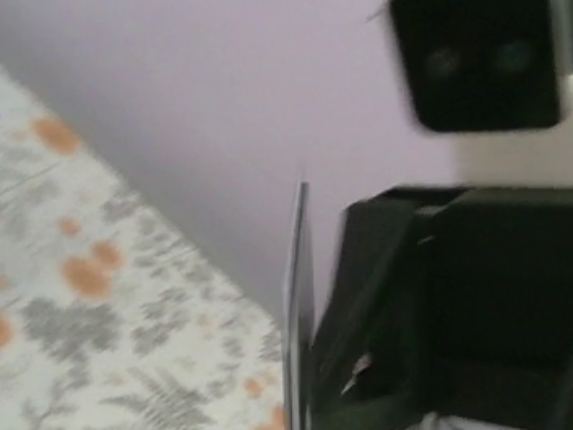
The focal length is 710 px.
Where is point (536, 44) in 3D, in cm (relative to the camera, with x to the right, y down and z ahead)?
(5.9, -4.0, 17.0)

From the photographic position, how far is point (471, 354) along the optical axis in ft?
0.652

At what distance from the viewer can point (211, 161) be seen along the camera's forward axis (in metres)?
0.729

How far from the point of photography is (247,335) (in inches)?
24.81

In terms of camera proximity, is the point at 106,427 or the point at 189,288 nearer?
the point at 106,427

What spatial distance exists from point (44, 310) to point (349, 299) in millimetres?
372

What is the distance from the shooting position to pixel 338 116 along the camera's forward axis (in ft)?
2.241

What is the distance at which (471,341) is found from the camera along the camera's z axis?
199 mm

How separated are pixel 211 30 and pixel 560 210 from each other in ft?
1.836

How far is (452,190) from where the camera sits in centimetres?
20.8

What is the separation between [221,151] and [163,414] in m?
0.312

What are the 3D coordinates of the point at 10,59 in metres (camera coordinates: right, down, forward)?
(-0.290, -0.162, 0.751)

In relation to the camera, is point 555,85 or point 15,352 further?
point 15,352

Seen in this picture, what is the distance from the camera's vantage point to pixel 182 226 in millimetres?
701

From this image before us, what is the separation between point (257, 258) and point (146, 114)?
0.613 ft

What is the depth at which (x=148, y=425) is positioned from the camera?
18.57 inches

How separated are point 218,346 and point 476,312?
1.365 ft

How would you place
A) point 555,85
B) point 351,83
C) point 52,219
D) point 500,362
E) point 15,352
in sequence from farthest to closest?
point 351,83
point 52,219
point 15,352
point 500,362
point 555,85

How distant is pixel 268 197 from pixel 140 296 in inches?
8.08

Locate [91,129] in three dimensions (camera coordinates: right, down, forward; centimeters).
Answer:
(-20.4, -8.9, 74.4)

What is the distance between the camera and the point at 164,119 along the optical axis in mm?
728

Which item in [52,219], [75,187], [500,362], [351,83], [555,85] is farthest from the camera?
[351,83]

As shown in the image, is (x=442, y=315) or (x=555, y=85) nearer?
(x=555, y=85)
